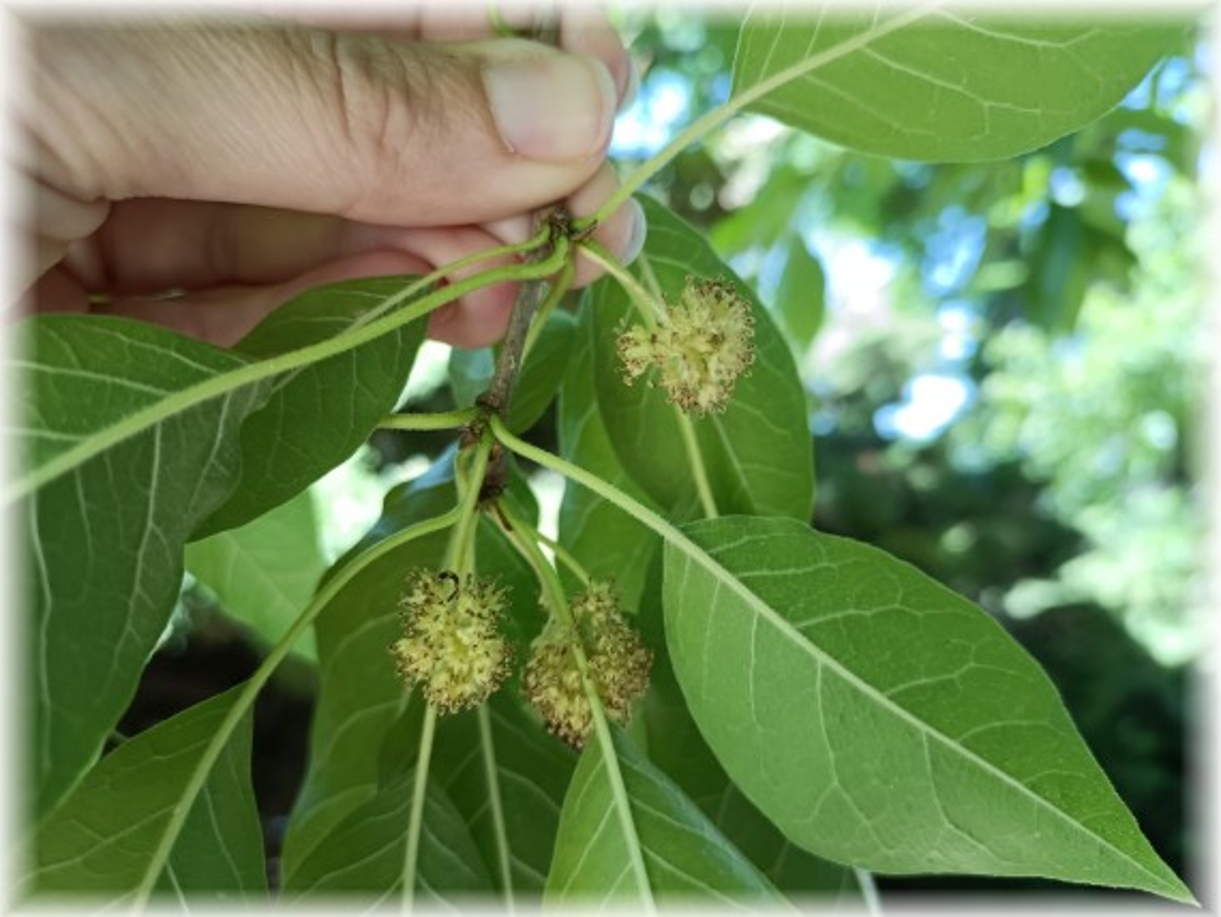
[request] In this image, is the fuzzy flower ball at (603, 660) narrower than 3 centimeters?
[reply] Yes.
[request] please estimate depth for the green leaf at (887, 712)
Use a full sentence.
[reply] The camera is separated from the green leaf at (887, 712) by 20.6 centimeters.
[request] What's the camera depth reading for the fuzzy flower ball at (603, 660)? Use a full sentence.
[reply] The distance between the lens and the fuzzy flower ball at (603, 660) is 22.6 centimeters.
[request] How far apart are the fuzzy flower ball at (603, 660) and the green leaf at (887, 712) in real space, point to point? Use a full sentence.
[reply] A straight line from the fuzzy flower ball at (603, 660) to the green leaf at (887, 712) would be 3.5 centimeters long.
